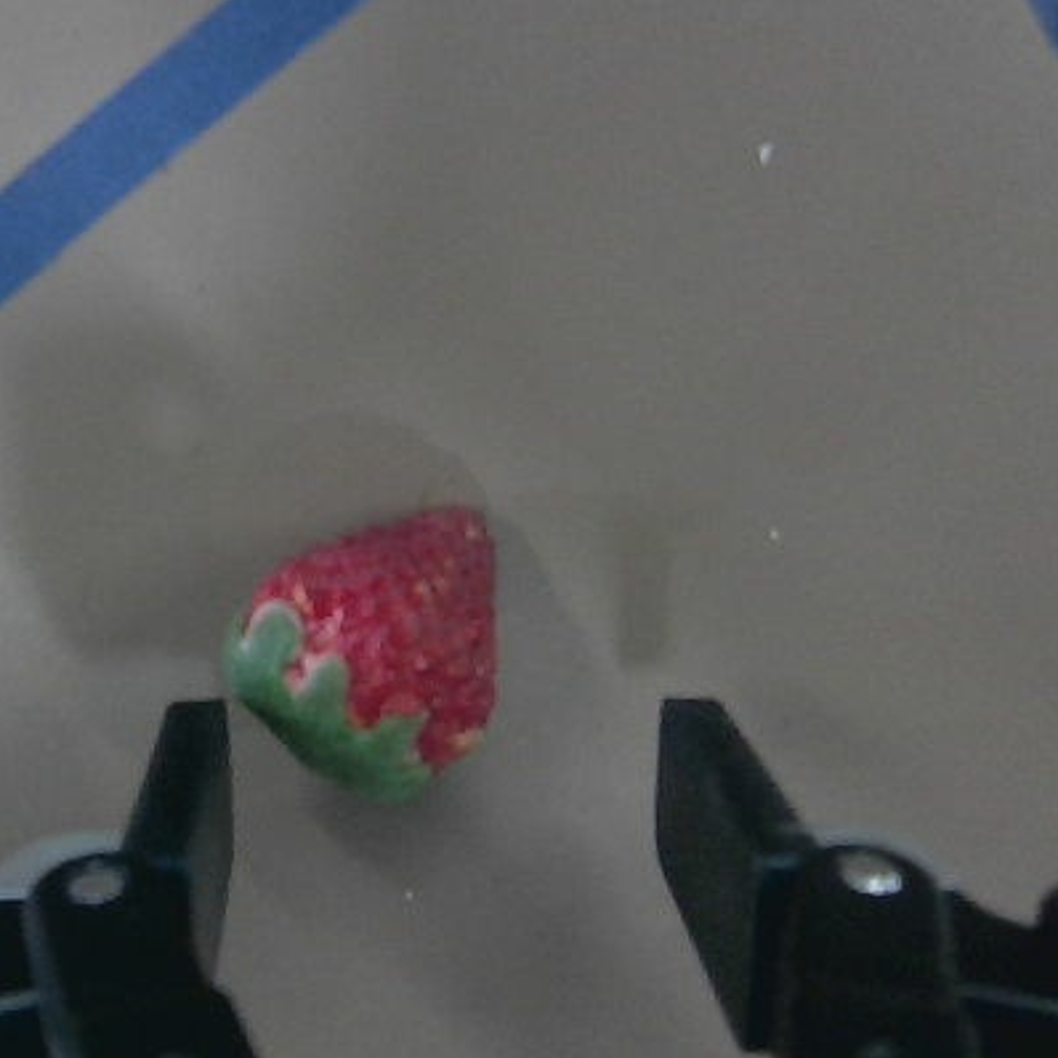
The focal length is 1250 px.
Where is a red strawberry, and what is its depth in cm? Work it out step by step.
Location: (365, 647)
Edge pixels: (227, 653), (493, 653)
Apparent span = 493 − 227 = 266 px
Physical span ≈ 3.1 cm
Depth = focal length × physical span ÷ apparent span = 1250 × 3.1 ÷ 266 = 14.6 cm
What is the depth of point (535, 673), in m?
0.171
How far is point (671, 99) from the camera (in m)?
0.149
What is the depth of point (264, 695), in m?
0.143
